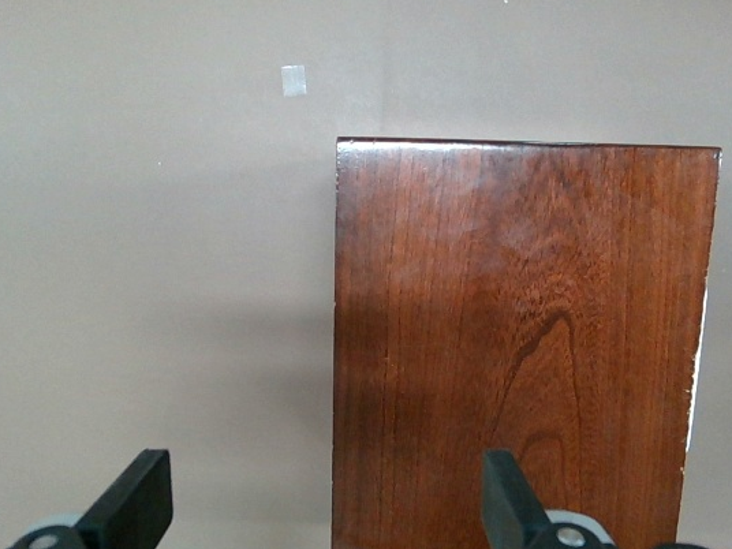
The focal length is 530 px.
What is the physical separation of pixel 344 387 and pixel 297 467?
0.930 feet

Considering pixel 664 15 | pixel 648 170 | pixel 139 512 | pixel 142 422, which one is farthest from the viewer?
pixel 142 422

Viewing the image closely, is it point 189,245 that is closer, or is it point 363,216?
point 363,216

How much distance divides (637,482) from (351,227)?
27.7cm

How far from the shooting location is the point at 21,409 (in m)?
0.599

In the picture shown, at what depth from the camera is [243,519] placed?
62.0 cm

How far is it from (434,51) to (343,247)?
11.43 inches

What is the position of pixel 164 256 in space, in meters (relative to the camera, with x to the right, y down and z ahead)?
(-0.219, -0.020, 0.572)

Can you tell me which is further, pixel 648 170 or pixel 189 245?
pixel 189 245

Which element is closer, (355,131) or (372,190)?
(372,190)

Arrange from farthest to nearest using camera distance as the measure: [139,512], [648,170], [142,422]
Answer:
[142,422]
[648,170]
[139,512]

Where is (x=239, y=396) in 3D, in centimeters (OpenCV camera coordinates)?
(-14.3, 13.8, 59.7)

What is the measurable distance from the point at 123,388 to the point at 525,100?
54.0cm

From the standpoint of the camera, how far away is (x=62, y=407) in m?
0.599

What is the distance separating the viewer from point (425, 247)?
35.9 cm

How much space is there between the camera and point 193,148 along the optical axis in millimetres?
553

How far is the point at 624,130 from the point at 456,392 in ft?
1.176

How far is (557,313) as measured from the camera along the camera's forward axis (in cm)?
36.5

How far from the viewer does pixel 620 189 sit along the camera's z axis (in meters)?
0.352

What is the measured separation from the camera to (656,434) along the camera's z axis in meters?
0.379

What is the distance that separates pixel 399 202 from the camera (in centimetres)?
35.4

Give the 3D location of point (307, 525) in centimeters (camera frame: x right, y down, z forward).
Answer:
(-6.8, 29.4, 62.1)

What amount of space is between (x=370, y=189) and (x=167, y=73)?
320mm
